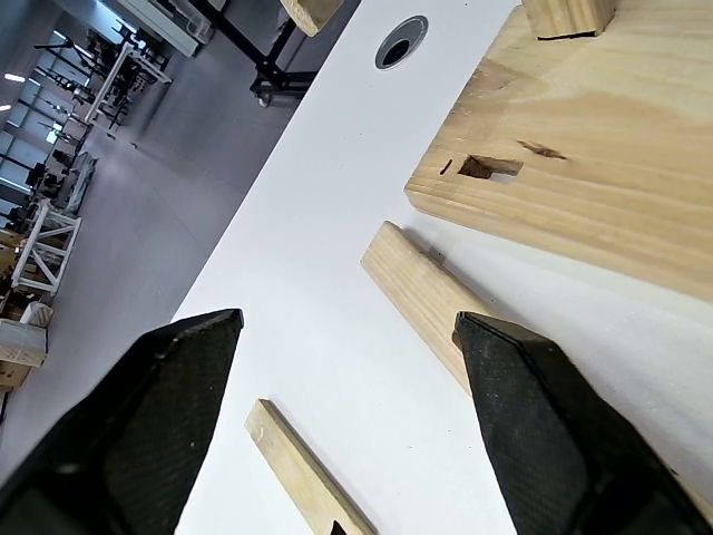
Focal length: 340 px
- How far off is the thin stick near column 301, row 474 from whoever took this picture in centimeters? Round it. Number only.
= 22
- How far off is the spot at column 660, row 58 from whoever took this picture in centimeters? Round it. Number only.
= 15
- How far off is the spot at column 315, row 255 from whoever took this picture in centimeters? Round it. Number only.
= 30
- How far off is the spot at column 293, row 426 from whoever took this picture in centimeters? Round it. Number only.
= 25
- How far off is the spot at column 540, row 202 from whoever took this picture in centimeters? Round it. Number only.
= 16
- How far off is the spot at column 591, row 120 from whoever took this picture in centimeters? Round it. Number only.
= 16
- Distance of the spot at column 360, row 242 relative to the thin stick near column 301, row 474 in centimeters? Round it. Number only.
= 17
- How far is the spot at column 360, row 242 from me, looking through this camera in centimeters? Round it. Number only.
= 27
